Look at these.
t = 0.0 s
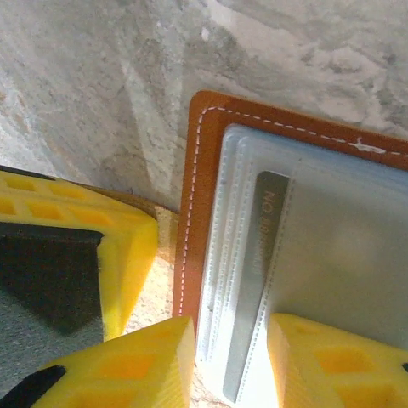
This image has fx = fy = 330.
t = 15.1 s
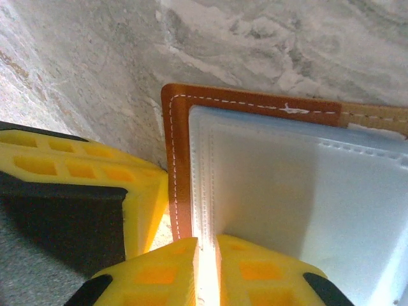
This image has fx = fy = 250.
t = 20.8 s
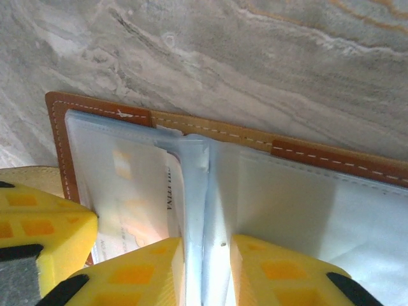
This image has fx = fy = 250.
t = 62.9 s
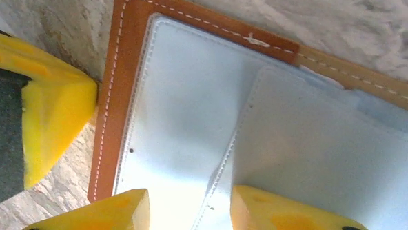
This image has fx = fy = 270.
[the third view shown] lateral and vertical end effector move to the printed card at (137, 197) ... left: 2.8 cm; up: 1.3 cm
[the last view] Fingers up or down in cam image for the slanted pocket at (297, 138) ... up
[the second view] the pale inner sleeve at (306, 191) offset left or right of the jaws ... right: 2.8 cm
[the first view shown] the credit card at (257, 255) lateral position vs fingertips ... right: 0.6 cm
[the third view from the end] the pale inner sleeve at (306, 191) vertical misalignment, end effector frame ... up: 3.2 cm
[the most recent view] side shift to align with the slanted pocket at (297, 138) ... right: 3.1 cm
